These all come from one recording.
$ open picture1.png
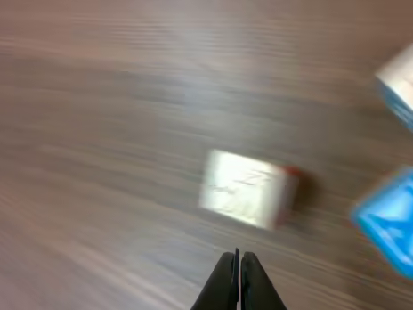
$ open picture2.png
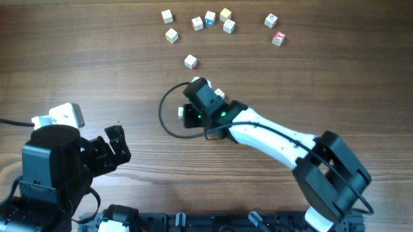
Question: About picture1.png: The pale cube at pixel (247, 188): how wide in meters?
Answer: about 0.030 m

